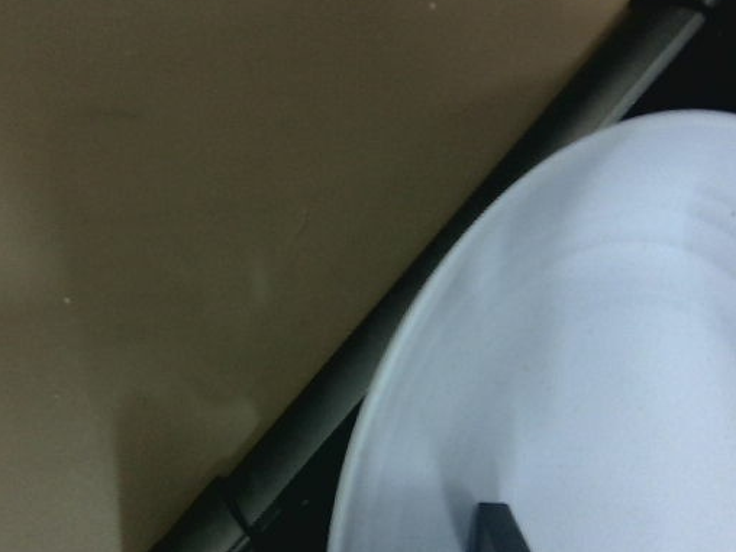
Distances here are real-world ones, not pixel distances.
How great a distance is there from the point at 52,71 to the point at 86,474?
9.5 cm

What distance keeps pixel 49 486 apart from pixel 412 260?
107 mm

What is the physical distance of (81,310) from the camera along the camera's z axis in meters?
0.153

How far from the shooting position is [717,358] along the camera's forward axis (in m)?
0.174

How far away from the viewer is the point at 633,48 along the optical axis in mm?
162

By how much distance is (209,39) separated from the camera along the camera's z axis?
0.478ft

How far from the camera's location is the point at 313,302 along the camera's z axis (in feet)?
0.561

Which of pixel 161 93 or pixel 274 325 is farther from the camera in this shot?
pixel 274 325

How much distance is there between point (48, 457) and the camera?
0.160 metres

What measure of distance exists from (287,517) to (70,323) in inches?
2.72

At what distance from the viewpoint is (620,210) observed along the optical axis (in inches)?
5.99

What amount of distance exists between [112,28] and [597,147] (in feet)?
0.343

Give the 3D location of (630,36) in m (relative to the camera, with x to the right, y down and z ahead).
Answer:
(0.062, -0.057, 0.164)

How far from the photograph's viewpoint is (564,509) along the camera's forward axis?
158mm

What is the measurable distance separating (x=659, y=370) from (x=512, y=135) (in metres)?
0.069

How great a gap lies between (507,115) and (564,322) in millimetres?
56

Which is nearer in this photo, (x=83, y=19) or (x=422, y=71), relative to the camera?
(x=83, y=19)

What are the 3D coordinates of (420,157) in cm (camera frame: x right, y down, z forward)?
(1.3, -3.0, 16.9)

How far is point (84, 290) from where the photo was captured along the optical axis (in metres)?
0.152

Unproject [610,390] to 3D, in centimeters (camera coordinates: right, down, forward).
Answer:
(5.8, 2.7, 16.1)
